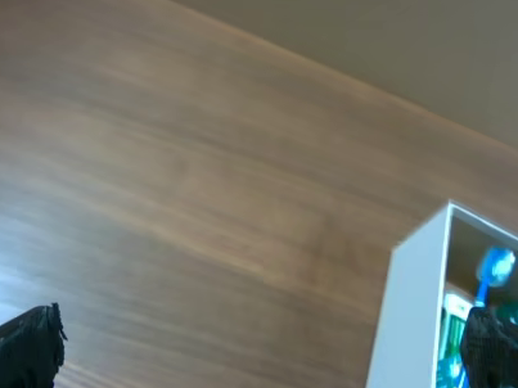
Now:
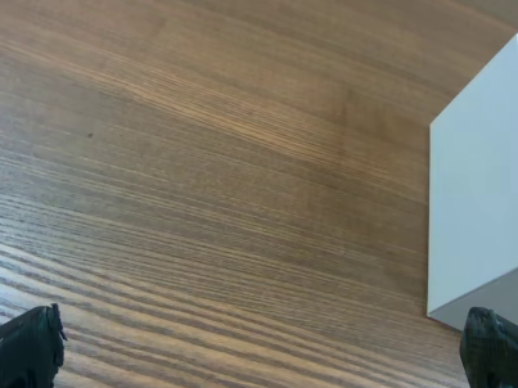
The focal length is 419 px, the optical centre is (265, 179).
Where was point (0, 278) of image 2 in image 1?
[63, 385]
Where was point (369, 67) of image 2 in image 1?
[349, 196]
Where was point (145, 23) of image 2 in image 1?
[173, 169]
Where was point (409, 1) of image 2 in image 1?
[398, 123]
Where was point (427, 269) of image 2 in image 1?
[367, 384]
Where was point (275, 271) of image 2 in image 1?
[247, 384]
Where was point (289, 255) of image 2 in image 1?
[259, 370]
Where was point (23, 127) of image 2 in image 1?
[82, 267]
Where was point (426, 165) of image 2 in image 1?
[383, 289]
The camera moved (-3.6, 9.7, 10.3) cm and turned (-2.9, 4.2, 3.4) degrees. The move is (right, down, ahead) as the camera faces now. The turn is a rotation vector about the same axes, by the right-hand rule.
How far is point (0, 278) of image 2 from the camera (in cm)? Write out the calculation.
Same point in image 1: (63, 385)
Lens distortion: small
With the camera's turn undone = (63, 385) rotated by (2.9, -4.2, -3.4) degrees = (42, 379)
Parallax in y = 379 - 278 = 101 px
Pixels from centre = 379 - 179 = 200 px
Depth = (focal length * move down - pixels from centre * move ahead) / parallax = (419 * 9.7 - 200 * 10.3) / 101 = (4064.3 - 2060) / 101 = 2004.3 / 101 = 19.8 cm
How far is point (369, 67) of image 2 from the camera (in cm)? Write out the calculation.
Same point in image 1: (349, 196)
Lens distortion: small
With the camera's turn undone = (349, 196) rotated by (2.9, -4.2, -3.4) degrees = (318, 171)
Parallax in y = 171 - 67 = 104 px
Pixels from centre = 171 - 179 = -8 px
Depth = (focal length * move down - pixels from centre * move ahead) / parallax = (419 * 9.7 - (-8) * 10.3) / 104 = (4064.3 - (-82.4)) / 104 = 4146.7 / 104 = 39.9 cm
